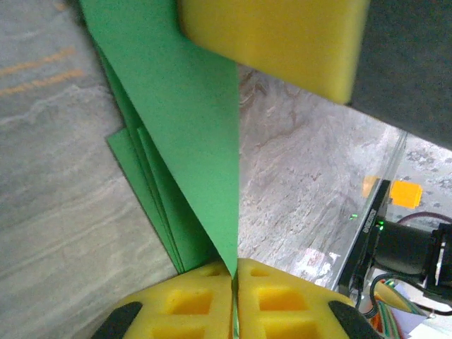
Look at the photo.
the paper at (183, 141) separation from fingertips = 0.05 m
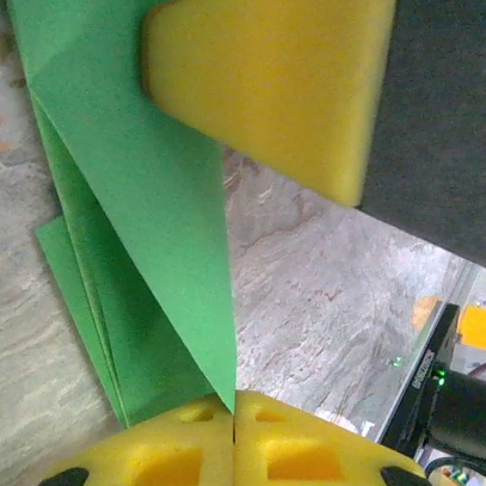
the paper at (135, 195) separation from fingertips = 0.05 m
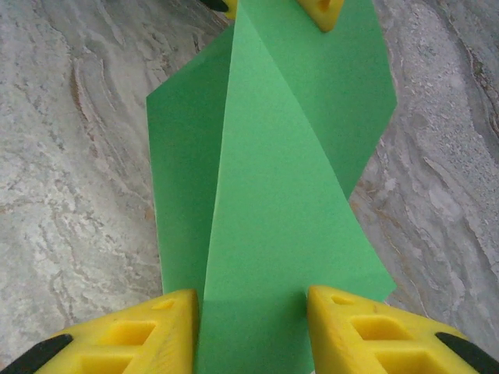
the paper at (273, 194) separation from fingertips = 0.03 m
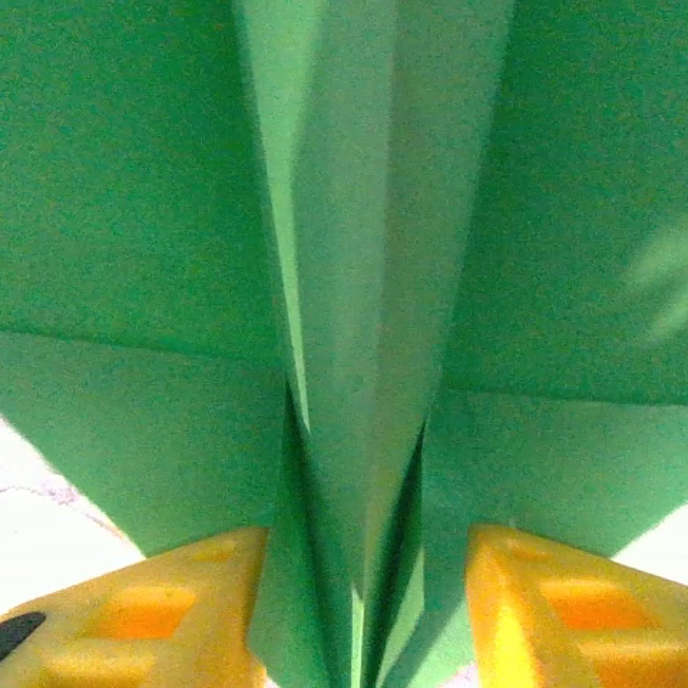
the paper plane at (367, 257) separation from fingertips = 0.05 m
